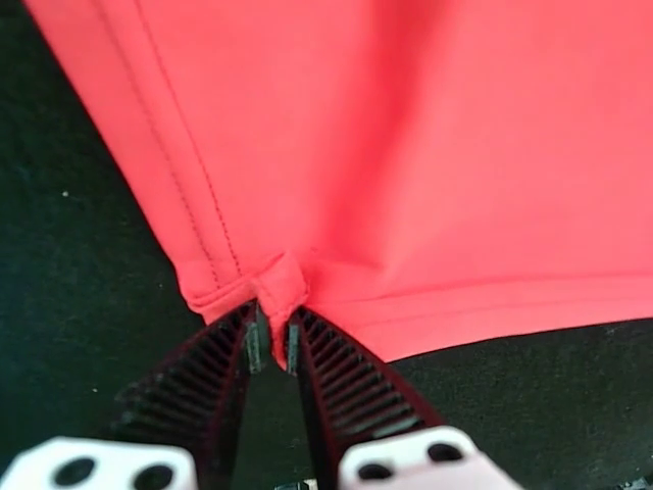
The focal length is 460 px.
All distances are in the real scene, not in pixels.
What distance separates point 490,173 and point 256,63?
7.3 centimetres

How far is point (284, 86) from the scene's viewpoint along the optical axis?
0.392ft

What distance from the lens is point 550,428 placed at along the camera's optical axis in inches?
8.47

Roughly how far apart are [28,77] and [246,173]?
2.31 inches

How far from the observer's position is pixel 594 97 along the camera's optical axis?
0.13 metres

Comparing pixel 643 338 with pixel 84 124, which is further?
pixel 643 338

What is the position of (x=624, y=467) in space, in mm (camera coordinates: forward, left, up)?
(243, -159, -118)

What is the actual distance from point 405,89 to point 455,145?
2.2cm

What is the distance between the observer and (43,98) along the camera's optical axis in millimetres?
119

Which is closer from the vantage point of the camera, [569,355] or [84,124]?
[84,124]

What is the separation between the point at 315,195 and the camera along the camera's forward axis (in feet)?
0.44

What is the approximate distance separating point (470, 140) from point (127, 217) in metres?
0.10

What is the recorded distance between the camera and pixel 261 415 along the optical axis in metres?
0.19

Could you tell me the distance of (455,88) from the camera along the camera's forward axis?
0.12 m

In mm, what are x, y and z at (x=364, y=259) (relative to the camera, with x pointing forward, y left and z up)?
(144, -12, -5)

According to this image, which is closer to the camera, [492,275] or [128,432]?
[128,432]

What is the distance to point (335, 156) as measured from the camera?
5.11 inches

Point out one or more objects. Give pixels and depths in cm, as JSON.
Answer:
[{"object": "red shirt", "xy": [407, 154], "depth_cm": 12.8}]
